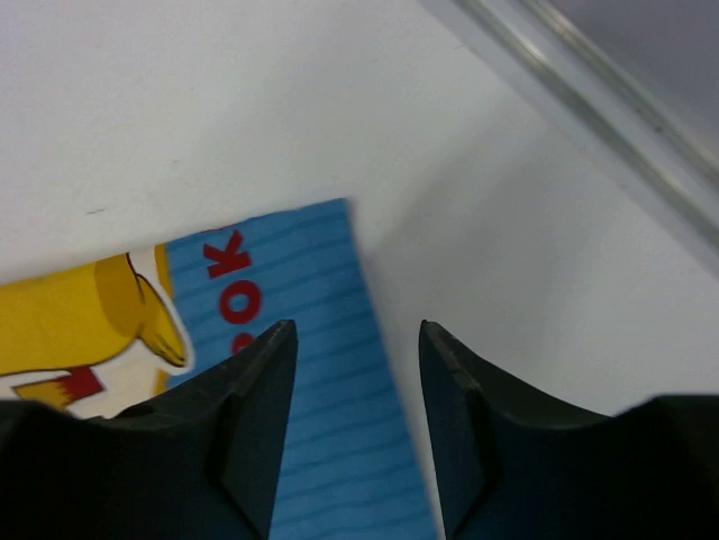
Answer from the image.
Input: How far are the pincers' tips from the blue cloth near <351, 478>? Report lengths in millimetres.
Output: Around 98 mm.
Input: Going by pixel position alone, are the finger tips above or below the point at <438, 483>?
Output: Above.
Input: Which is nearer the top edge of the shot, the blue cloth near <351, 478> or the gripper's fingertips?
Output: The gripper's fingertips.
